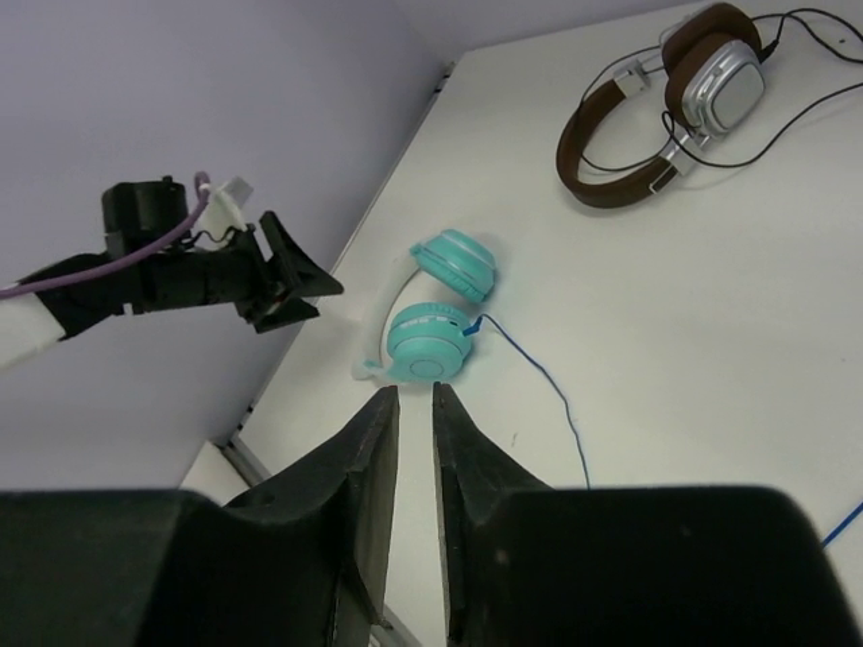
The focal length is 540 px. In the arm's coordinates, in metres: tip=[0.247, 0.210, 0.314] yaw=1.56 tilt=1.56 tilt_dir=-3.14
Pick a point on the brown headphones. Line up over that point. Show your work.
Brown headphones: pixel (711, 53)
Where the gripper would land: (717, 588)
Error right in the picture ≈ 0.140 m
Error up in the picture ≈ 0.366 m
Picture right, in the arm's axes = (cos(yaw), sin(yaw)) = (cos(1.56), sin(1.56)) = (0.011, 1.000)
Picture up, in the arm's axes = (-sin(yaw), cos(yaw)) = (-1.000, 0.011)
Move = error right × picture right + error up × picture up = 0.140 × (0.011, 1.000) + 0.366 × (-1.000, 0.011) = (-0.364, 0.144) m
Target = tip + move = (0.247, 0.210) + (-0.364, 0.144) = (-0.117, 0.354) m
Length of the move = √((-0.364)² + 0.144²) = 0.391 m
Already lined up (within 0.02 m)? 0.391 ≥ 0.02, so no
